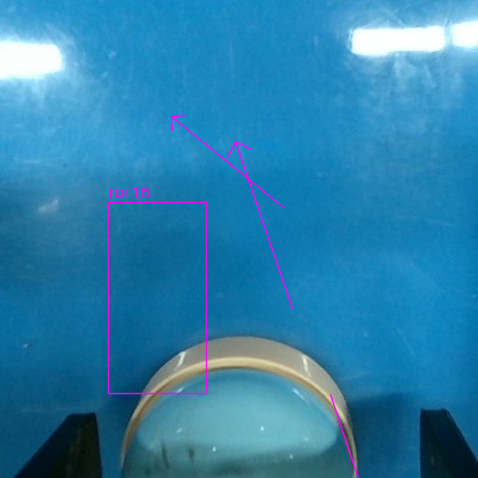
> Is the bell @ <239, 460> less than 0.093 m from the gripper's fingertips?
yes
